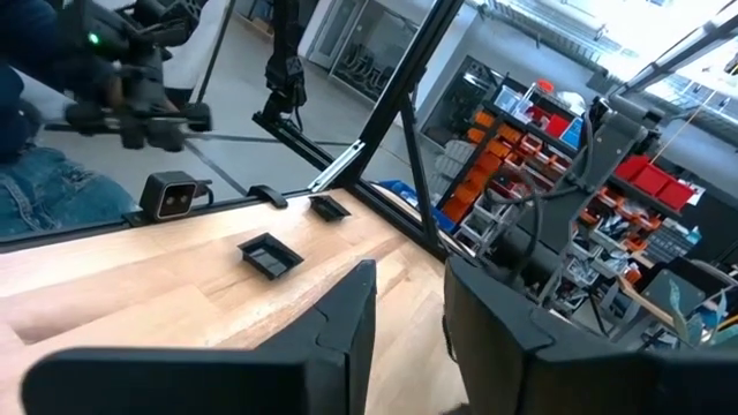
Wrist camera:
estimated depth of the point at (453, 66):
5.13 meters
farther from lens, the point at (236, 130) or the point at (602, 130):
The point at (236, 130)
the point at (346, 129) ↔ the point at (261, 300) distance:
4.30 meters
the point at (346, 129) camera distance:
4.55 meters
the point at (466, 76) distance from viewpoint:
5.09 meters
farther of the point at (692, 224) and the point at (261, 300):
The point at (692, 224)
